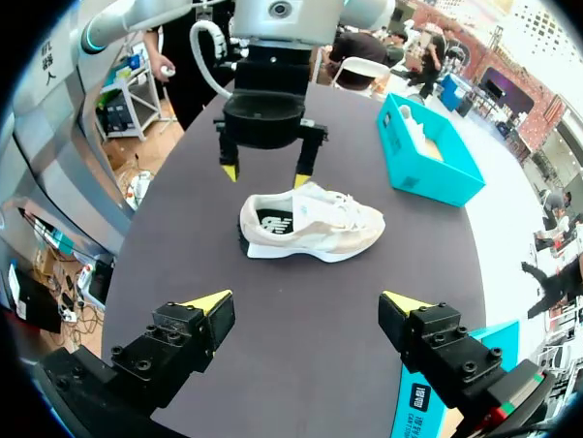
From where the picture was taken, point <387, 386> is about 27 cm away.
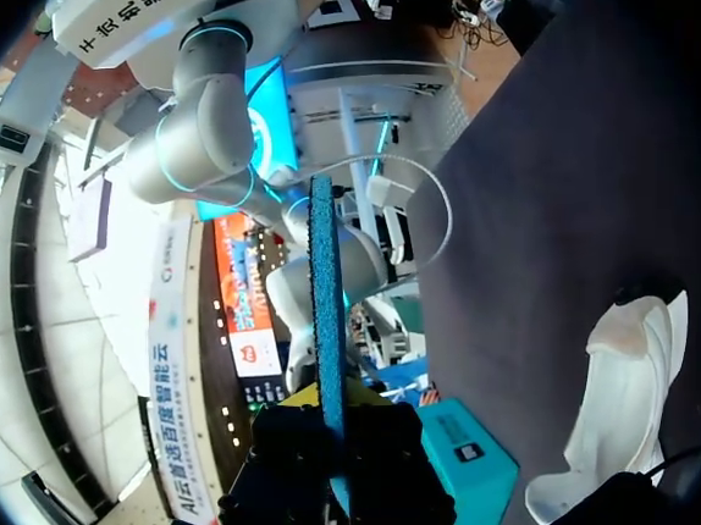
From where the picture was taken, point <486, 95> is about 119 cm away.
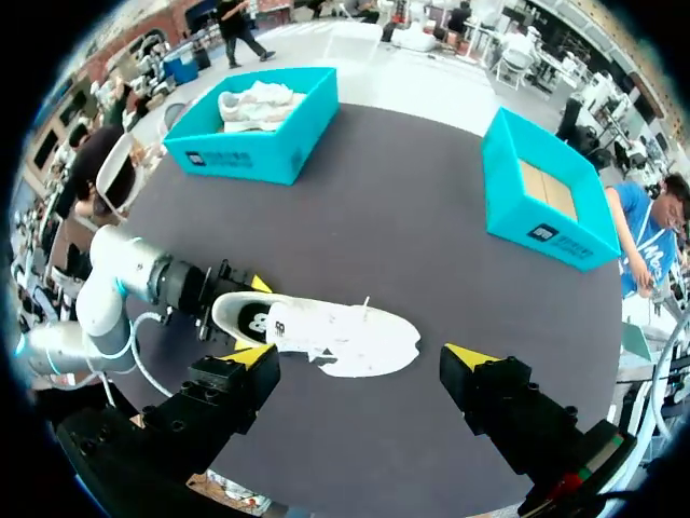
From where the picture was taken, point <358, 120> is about 51 cm away.
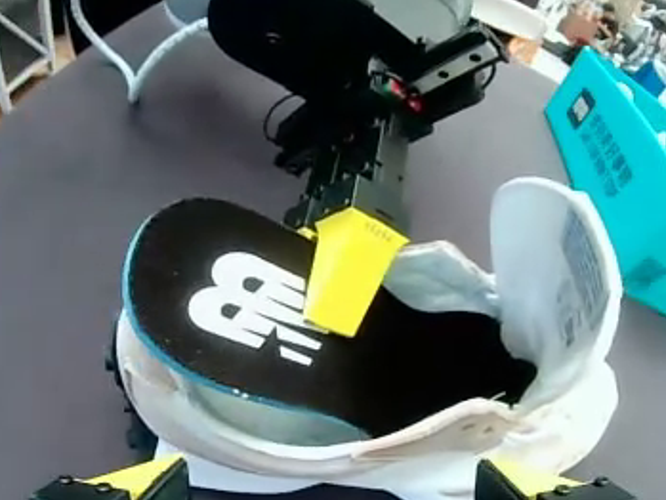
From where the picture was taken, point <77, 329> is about 20 cm away.
